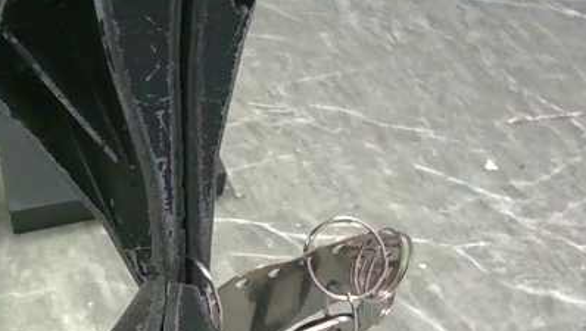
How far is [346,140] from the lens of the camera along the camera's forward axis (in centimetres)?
56.0

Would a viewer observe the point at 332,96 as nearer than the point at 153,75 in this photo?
No

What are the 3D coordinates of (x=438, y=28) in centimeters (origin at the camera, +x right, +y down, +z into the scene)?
(14.5, -13.9, 70.1)

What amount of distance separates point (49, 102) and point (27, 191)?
286mm

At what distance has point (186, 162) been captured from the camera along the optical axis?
146mm

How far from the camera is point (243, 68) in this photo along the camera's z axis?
59.7cm

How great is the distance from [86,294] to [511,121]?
0.416 metres

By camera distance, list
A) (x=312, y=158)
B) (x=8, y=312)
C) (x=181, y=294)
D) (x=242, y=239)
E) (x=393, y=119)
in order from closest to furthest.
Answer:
(x=181, y=294), (x=8, y=312), (x=242, y=239), (x=312, y=158), (x=393, y=119)

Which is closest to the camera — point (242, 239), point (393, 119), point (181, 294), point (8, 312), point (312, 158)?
point (181, 294)

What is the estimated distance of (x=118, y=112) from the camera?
0.148m

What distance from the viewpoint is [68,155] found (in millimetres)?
166

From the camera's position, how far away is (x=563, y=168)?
0.591 meters

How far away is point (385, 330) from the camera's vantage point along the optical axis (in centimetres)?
44.0

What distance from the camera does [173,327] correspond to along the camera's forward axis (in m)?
0.107

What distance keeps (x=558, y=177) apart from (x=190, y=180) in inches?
19.65

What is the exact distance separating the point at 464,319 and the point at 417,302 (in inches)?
1.33

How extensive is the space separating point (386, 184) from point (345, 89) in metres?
0.114

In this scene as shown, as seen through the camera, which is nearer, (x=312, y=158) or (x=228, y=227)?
(x=228, y=227)

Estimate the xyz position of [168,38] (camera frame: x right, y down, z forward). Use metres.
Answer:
(-0.025, -0.025, 0.129)

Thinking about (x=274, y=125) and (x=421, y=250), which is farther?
(x=274, y=125)

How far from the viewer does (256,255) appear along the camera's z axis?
0.459m

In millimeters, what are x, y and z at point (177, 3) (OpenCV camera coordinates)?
(-23, -32, 129)

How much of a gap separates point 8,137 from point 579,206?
0.460 meters
